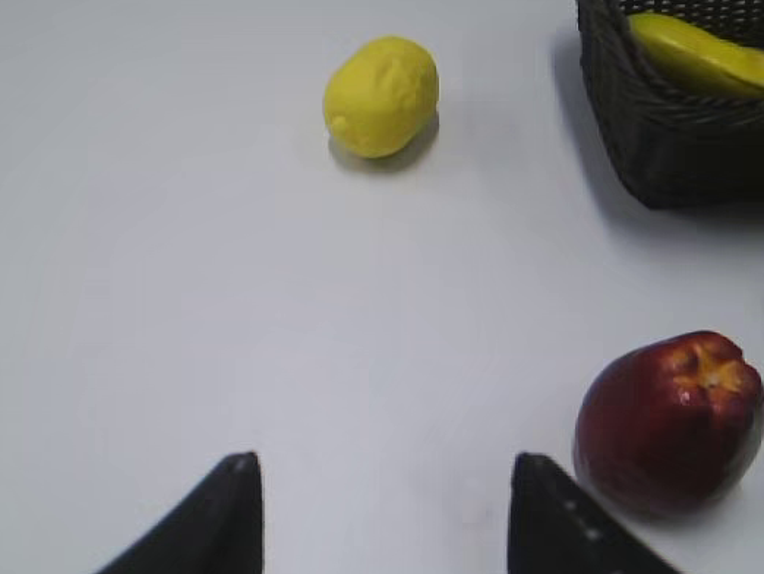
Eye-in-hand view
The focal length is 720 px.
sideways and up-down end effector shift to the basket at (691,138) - Right: 0.15 m and up: 0.03 m
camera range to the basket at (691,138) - 0.35 m
